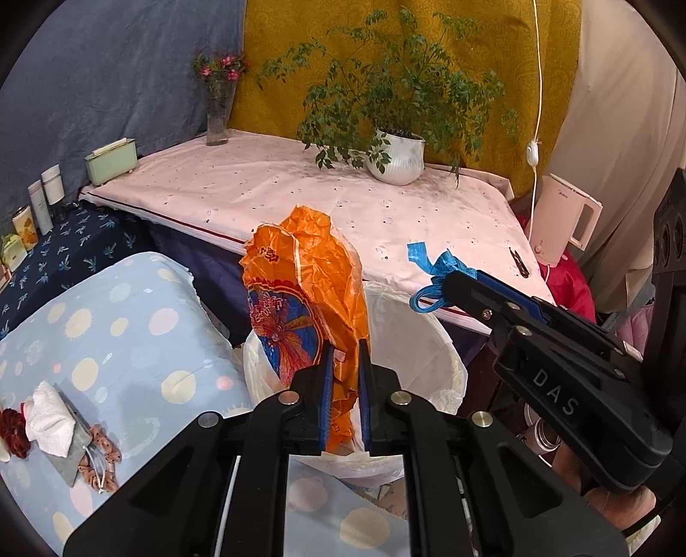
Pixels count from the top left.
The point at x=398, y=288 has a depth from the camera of 366 mm.
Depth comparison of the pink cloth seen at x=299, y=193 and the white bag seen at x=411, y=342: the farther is the pink cloth.
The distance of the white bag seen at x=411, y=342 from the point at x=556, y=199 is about 579 mm.
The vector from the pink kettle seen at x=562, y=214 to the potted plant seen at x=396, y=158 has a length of 482 mm.
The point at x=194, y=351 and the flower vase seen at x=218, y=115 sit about 1000 mm from each other.
